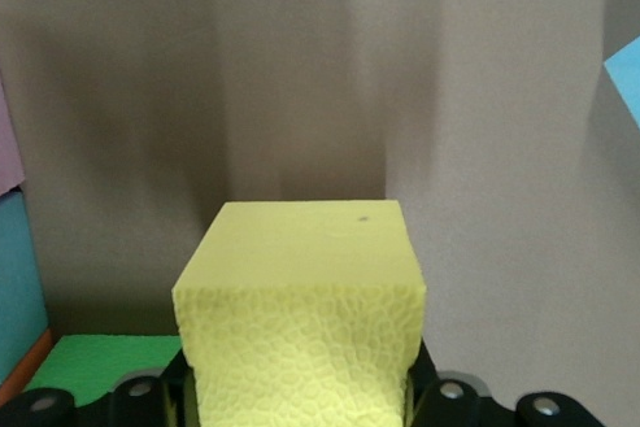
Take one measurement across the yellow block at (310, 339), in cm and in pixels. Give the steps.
True size ≈ 5.8 cm
Opposite edges: (182, 339), (419, 339)
Apparent size = 419 − 182 = 237 px
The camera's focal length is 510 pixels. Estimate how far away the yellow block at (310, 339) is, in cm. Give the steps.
Depth = focal length × true size / apparent size = 510 × 5.8 / 237 = 12.5 cm
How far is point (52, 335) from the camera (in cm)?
20.5
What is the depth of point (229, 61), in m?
0.17
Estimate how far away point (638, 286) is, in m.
0.21
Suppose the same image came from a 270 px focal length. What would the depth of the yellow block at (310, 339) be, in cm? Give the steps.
Depth = focal length × true size / apparent size = 270 × 5.8 / 237 = 6.6 cm
